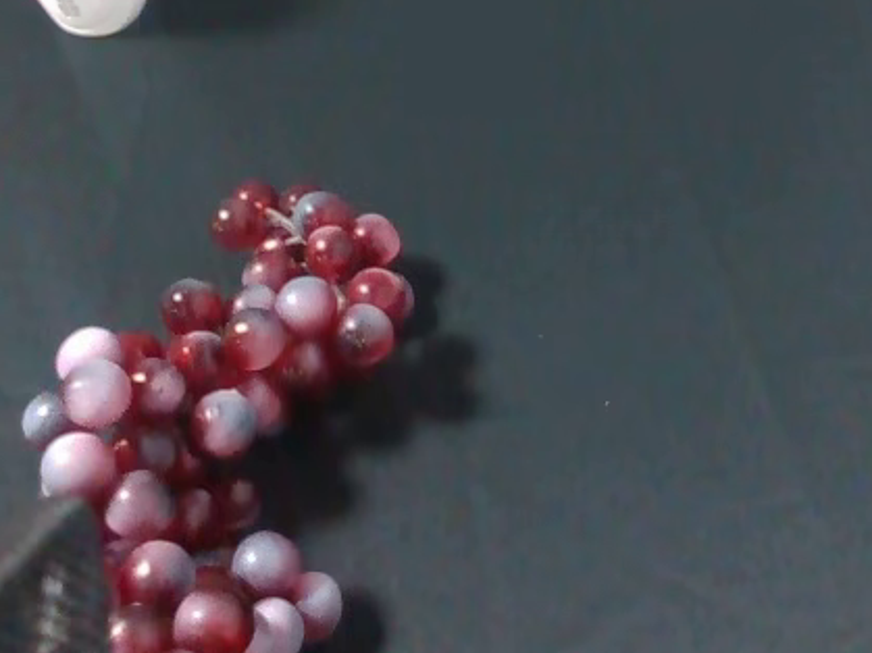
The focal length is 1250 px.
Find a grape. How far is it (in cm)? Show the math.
Location: (215, 446)
Edge pixels: (224, 389), (224, 458)
Size in pixels = 458 - 389 = 69 px
Actual size: about 2.0 cm
Depth = focal length * actual size / size in pixels = 1250 * 2.0 / 69 = 36.2 cm
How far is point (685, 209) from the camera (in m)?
0.487
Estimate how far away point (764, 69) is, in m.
0.535
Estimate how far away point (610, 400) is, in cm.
43.3
